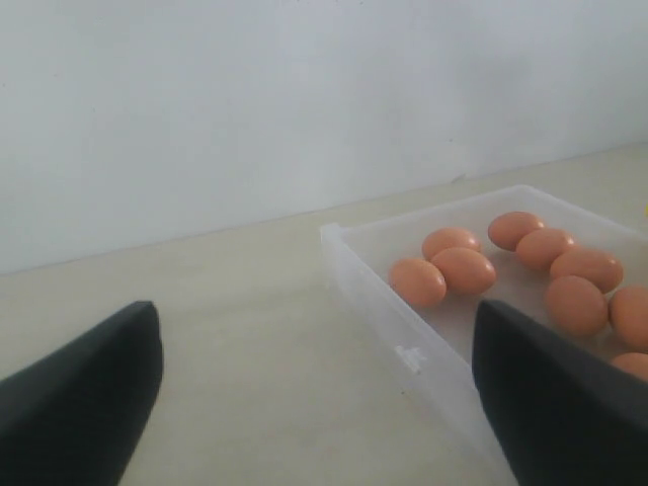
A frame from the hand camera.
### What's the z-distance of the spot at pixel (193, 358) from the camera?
42.2 cm

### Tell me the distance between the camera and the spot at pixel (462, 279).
41.6 cm

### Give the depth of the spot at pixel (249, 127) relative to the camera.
59.6 cm

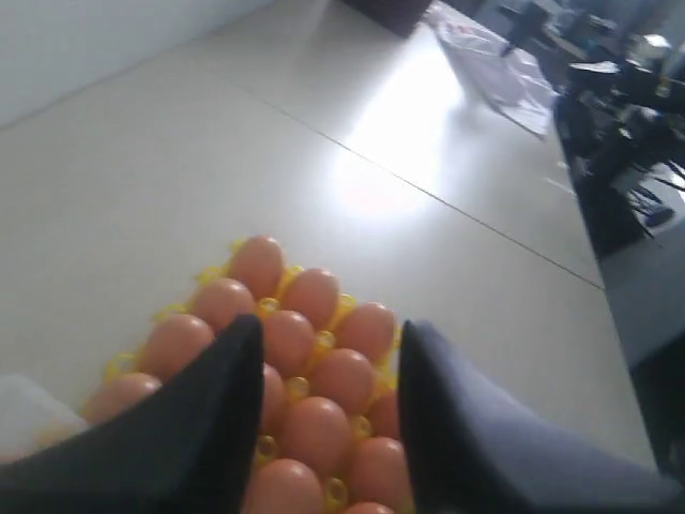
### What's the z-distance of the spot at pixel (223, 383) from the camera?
8.7 cm

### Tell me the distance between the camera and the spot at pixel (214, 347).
10.1 cm

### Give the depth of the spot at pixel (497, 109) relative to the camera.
120.6 cm

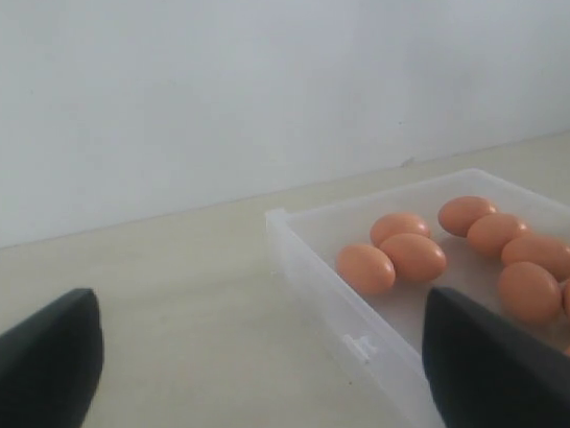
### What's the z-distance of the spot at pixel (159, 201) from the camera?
63.3 cm

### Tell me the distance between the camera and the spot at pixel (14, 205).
57.6 cm

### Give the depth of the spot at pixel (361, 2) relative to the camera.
59.7 cm

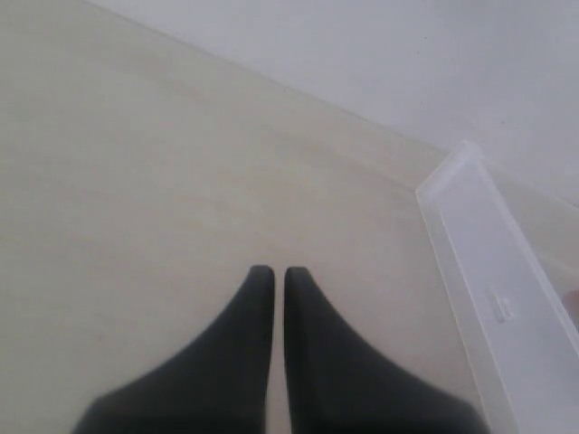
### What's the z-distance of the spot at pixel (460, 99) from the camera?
53.9 cm

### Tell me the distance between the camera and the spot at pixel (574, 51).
49.8 cm

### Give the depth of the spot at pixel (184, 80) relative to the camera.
44.5 cm

